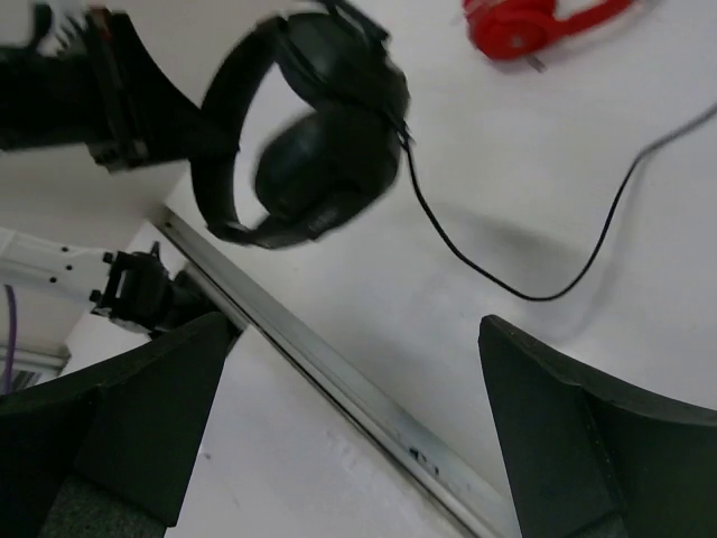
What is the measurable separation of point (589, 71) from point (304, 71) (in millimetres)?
332

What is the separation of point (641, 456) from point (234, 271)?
61.1 cm

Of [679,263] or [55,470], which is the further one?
[679,263]

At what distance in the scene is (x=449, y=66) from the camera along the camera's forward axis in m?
0.55

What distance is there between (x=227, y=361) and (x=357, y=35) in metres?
0.43

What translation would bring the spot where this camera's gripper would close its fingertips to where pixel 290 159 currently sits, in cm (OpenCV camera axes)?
(-3.5, -7.5, 8.1)

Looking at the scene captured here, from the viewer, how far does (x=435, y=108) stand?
0.53 meters

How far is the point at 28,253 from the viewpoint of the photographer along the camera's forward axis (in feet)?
1.47

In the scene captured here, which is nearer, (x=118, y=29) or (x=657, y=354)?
(x=118, y=29)

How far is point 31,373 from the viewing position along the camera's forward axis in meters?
0.76

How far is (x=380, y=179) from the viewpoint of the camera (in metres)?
0.25

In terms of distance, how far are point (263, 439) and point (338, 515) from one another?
123 mm

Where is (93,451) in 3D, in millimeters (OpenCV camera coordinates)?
(-49, 33, 78)

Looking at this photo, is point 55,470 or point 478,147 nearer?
point 55,470

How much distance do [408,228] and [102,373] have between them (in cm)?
41.6

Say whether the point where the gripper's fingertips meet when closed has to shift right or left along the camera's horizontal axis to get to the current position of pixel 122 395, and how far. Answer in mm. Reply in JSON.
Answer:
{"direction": "left", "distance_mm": 43}

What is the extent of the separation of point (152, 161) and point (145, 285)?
0.26 metres

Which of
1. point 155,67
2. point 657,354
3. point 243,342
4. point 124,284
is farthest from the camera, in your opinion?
point 243,342

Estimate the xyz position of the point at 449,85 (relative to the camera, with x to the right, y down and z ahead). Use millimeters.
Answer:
(99, -219, 534)

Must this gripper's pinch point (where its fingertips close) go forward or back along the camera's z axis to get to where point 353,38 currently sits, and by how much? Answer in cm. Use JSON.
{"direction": "forward", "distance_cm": 10.4}

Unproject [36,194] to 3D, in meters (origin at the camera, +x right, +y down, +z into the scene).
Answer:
(-0.520, -0.112, 0.681)

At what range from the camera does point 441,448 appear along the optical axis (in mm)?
380

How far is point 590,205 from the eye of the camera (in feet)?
1.27

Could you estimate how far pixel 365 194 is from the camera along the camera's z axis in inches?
9.96

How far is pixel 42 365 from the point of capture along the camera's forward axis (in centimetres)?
76.2

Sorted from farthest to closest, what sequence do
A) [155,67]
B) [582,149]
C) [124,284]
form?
[124,284]
[582,149]
[155,67]

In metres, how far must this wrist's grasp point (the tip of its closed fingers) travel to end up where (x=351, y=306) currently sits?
0.34
